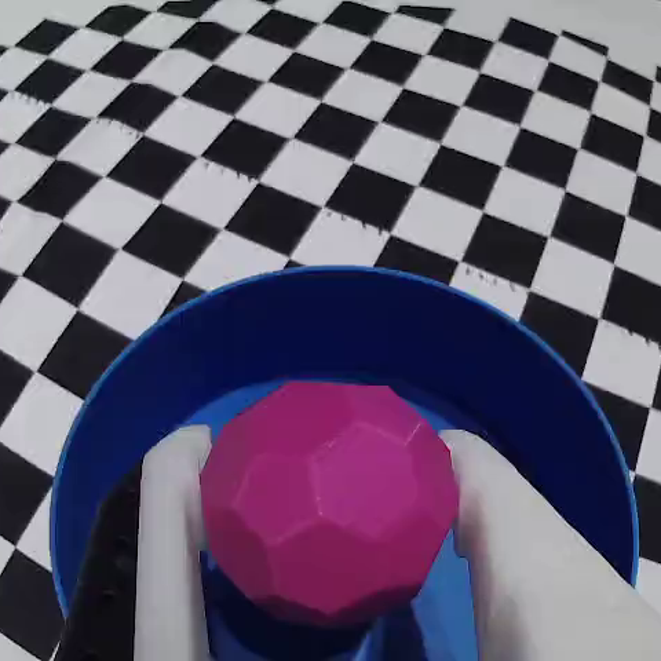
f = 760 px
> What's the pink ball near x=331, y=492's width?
It measures about 3.5 cm.
